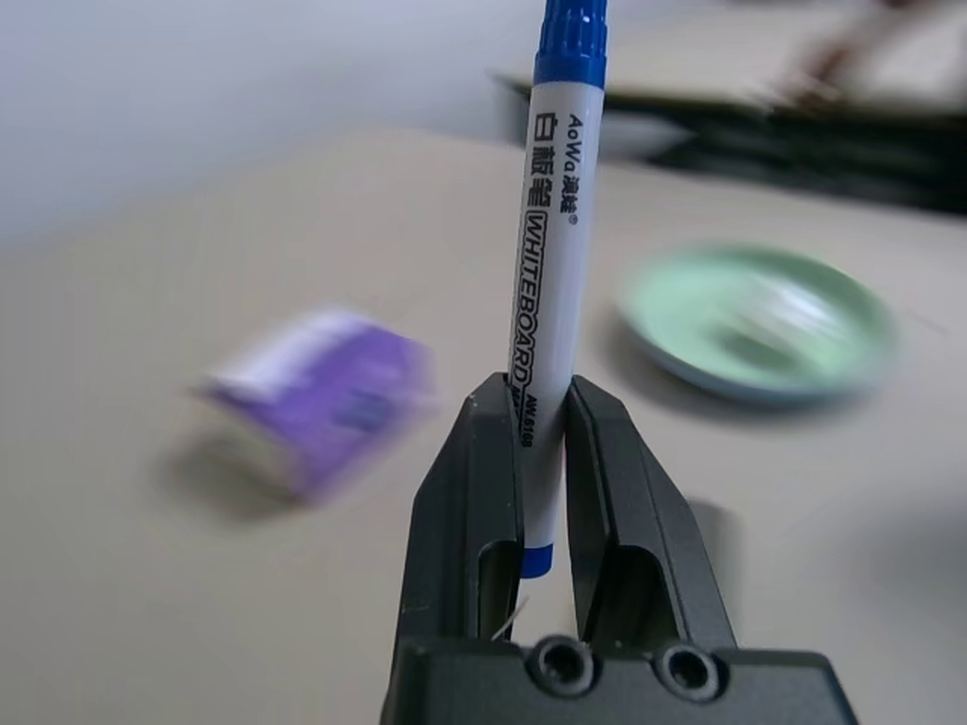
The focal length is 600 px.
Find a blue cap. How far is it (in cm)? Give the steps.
Location: (571, 56)
Endpoints: (541, 40), (604, 44)
Size in pixels = √((604 - 541)² + (44 - 40)²) = 63 px
Real size ≈ 1.2 cm
Distance = focal length · real size / size in pixels = 600 · 1.2 / 63 = 11.4 cm
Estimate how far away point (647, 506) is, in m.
0.09
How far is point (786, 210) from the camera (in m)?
0.68
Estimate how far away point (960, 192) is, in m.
0.98
